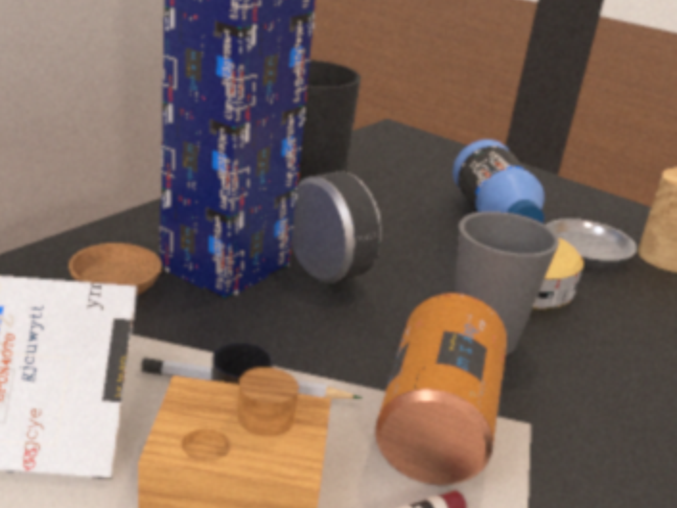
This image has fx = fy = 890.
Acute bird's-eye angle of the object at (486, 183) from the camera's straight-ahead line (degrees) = 15
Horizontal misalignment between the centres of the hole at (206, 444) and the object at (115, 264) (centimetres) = 24.9
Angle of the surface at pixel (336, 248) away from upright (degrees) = 0
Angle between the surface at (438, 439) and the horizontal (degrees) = 90
